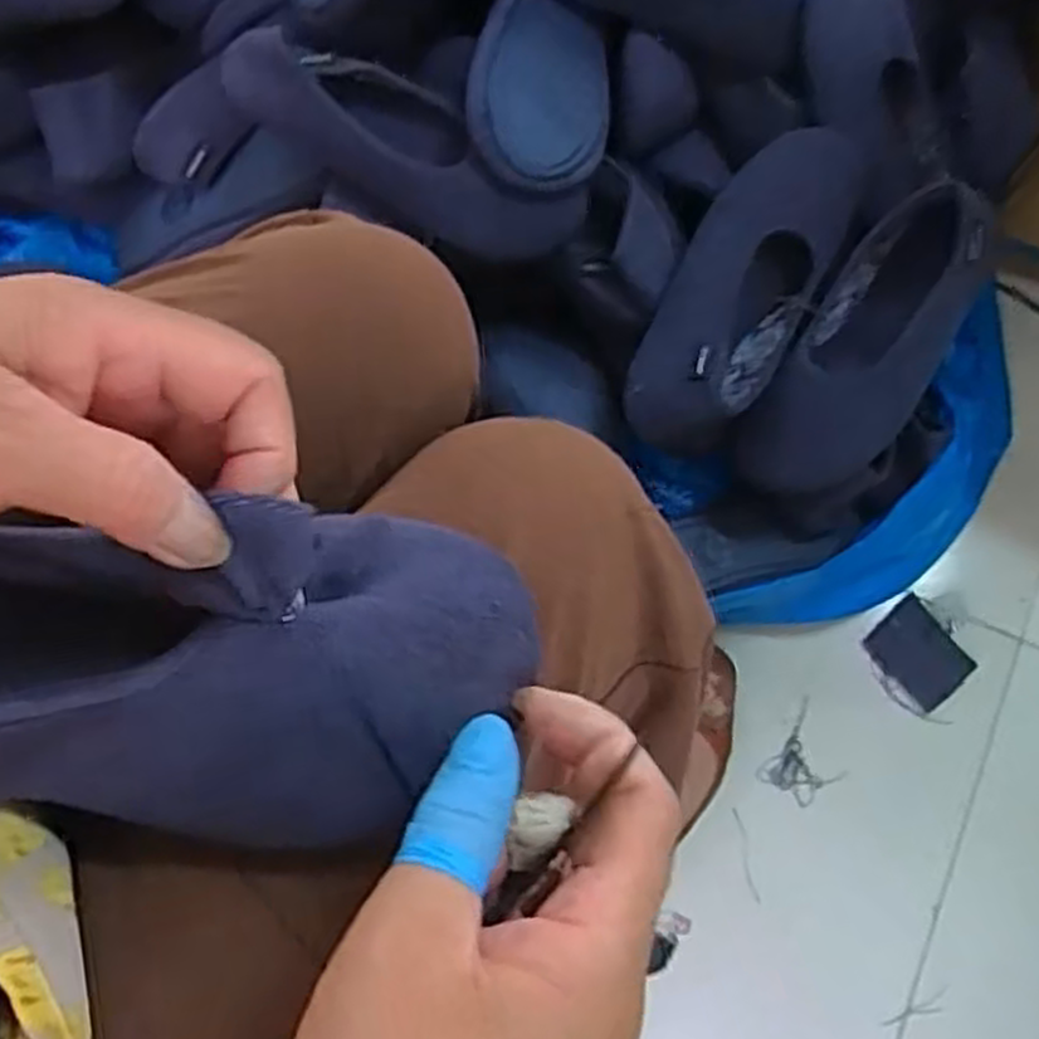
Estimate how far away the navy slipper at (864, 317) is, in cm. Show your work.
Edges: (974, 189), (774, 493)
Actual size parallel to the image plane ≈ 25.7 cm
Apparent size = √((974 - 774)² + (493 - 189)²) = 364 px
Focal length ≈ 970 px
Distance = focal length × actual size / apparent size = 970 × 25.7 / 364 = 68.5 cm
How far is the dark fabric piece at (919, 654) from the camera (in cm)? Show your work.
Edges: (882, 619), (950, 697)
Actual size parallel to the image plane ≈ 8.4 cm
Apparent size = √((950 - 882)² + (697 - 619)²) = 103 px
Distance = focal length × actual size / apparent size = 970 × 8.4 / 103 = 79.1 cm
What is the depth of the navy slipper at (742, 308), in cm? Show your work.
Edges: (829, 128), (659, 445)
Actual size parallel to the image plane ≈ 26.2 cm
Apparent size = √((829 - 659)² + (445 - 128)²) = 360 px
Distance = focal length × actual size / apparent size = 970 × 26.2 / 360 = 70.6 cm
